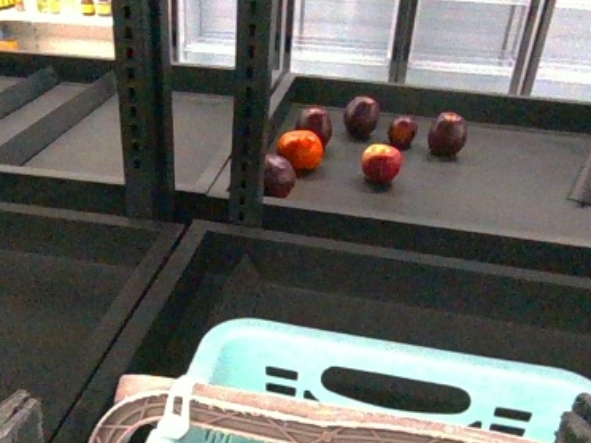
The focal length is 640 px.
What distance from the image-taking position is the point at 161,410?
10.22 inches

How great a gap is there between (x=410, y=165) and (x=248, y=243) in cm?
58.6

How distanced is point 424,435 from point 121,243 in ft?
2.363

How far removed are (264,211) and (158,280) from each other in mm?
252

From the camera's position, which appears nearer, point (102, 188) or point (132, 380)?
point (132, 380)

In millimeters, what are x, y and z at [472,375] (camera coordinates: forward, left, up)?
(462, -127, -112)

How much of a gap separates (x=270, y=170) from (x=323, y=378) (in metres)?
0.605

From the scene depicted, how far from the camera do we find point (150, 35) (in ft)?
2.610

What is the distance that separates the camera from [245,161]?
837 mm

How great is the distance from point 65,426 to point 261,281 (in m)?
0.396

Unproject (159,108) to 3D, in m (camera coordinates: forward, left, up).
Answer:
(0.855, 0.183, 0.151)

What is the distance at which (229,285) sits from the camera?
849mm

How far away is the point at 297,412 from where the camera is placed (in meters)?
0.247

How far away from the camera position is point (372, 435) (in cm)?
24.4

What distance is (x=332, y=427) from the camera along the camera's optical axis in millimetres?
244

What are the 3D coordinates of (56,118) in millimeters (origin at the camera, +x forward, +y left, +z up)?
(1385, 529, 229)

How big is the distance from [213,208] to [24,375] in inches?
15.00

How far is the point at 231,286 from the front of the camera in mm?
845

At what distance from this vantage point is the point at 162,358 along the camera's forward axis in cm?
69.7
